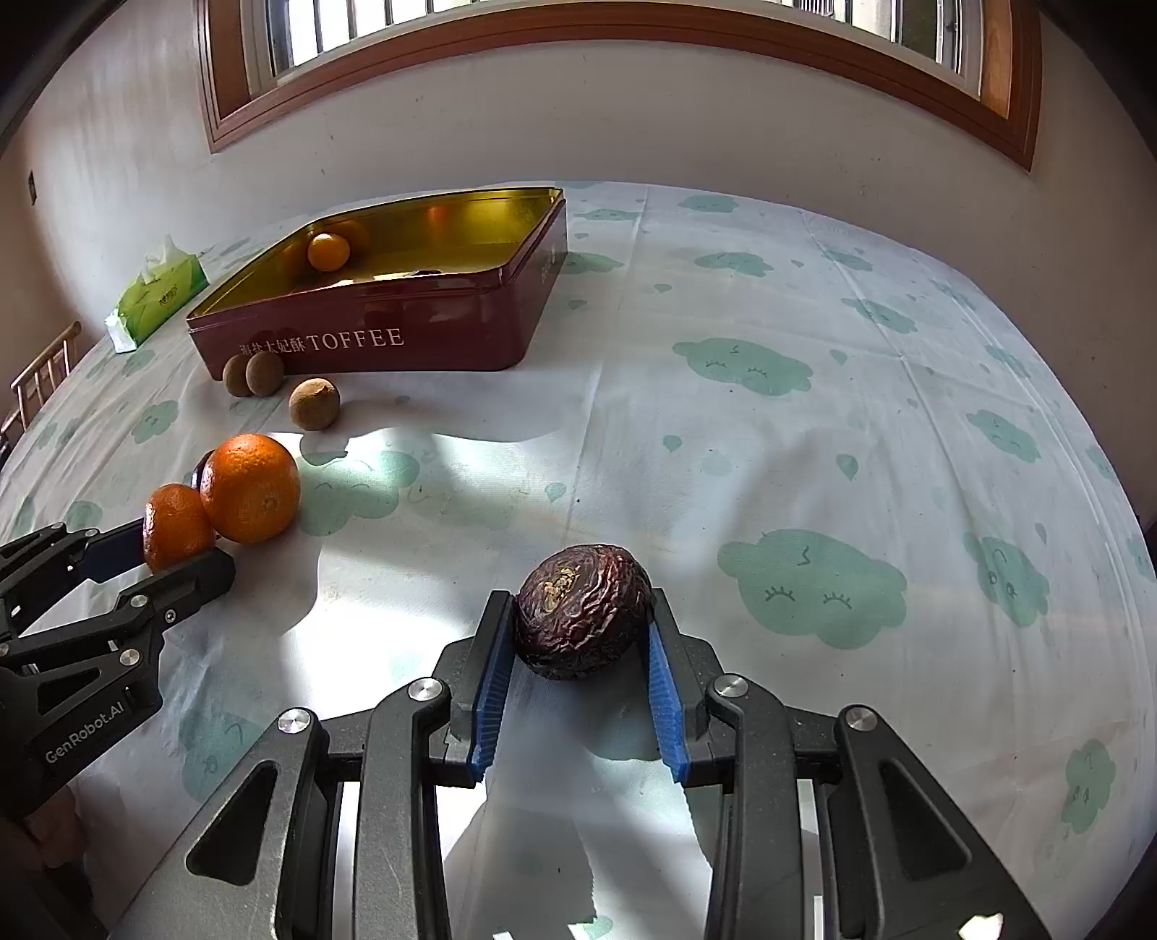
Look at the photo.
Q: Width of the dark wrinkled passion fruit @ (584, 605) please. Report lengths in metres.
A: Probably around 0.038 m.
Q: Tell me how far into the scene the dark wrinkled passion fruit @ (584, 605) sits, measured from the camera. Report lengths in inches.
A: Estimated at 4.0 in.
